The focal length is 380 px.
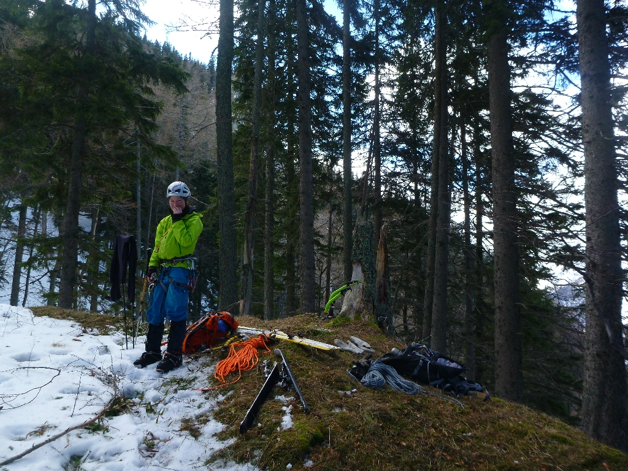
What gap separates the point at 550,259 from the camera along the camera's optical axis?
243 inches

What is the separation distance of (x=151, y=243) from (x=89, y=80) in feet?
71.3

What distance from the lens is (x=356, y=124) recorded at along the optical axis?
16484 millimetres

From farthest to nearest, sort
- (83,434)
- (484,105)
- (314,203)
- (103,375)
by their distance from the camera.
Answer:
(314,203), (484,105), (103,375), (83,434)

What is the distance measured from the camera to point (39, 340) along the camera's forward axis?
5250 millimetres

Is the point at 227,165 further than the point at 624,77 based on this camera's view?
Yes

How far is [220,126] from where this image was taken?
8.87 m

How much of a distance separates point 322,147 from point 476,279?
811cm

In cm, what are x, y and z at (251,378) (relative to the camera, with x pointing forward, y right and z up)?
(434, -72, -164)

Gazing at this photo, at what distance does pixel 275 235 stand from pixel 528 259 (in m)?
11.2

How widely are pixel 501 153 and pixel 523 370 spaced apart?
9058mm

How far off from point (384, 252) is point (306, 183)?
16.4 ft

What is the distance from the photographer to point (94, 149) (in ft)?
37.9

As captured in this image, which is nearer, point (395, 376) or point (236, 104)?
point (395, 376)

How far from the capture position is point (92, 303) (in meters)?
14.4

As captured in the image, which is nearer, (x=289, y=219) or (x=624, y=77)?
(x=624, y=77)

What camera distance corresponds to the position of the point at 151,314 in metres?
4.97

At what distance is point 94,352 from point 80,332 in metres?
1.20

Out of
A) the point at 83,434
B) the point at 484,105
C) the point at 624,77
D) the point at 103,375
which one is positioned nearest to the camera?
the point at 83,434

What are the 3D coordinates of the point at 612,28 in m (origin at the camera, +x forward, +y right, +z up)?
(6.61, 5.22, 3.62)

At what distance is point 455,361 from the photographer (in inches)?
197

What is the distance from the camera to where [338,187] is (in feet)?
55.8

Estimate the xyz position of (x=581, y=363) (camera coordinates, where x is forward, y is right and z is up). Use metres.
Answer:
(13.74, 9.70, -4.64)
